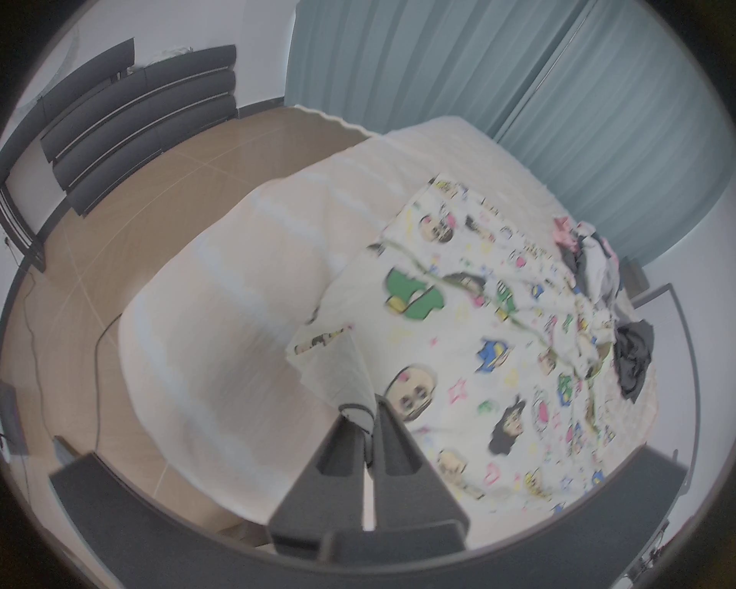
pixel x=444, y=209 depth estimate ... 10.3 inches
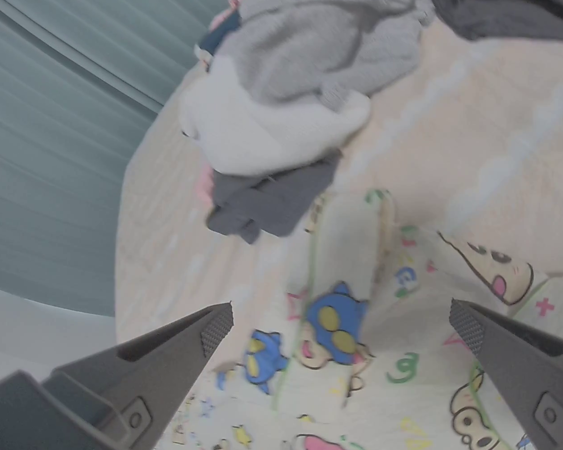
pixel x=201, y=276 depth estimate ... 10.5 inches
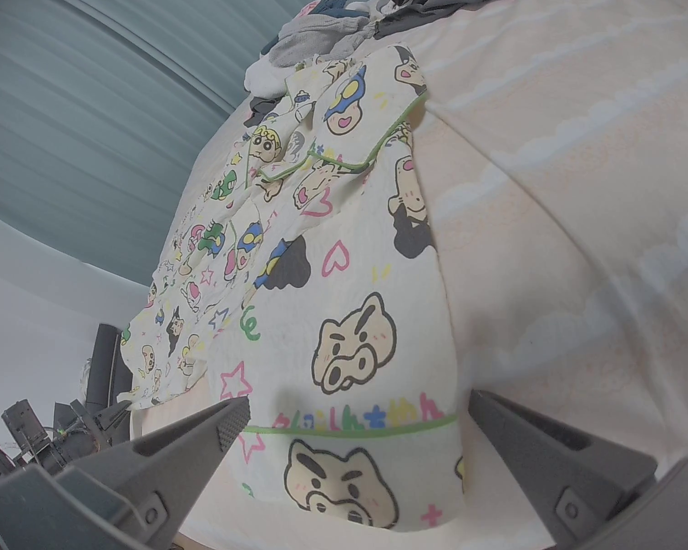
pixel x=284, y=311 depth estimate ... 5.3 inches
